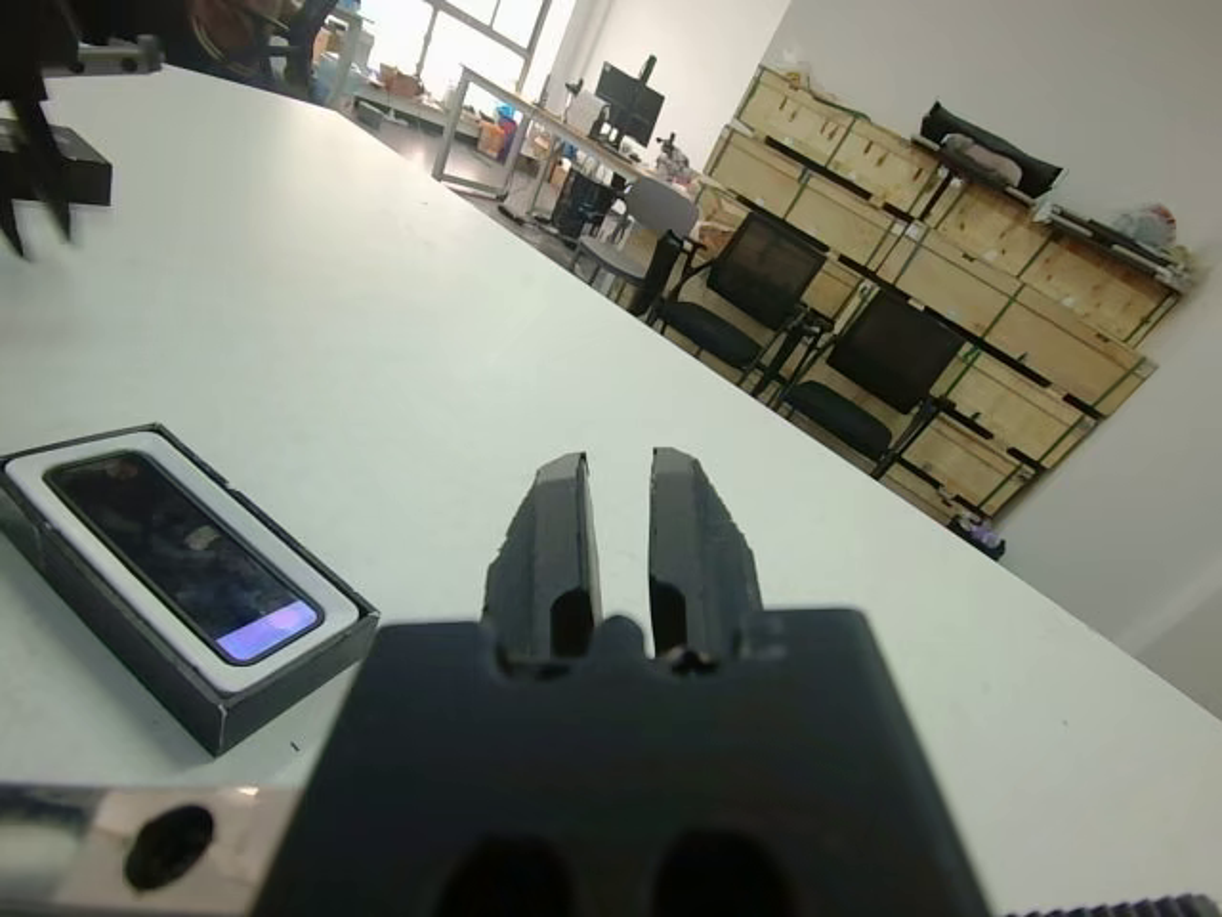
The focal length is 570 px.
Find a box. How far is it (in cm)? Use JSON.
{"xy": [287, 692], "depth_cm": 15.6}
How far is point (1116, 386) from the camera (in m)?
2.141
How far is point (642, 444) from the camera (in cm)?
41.4
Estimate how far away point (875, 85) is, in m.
2.600
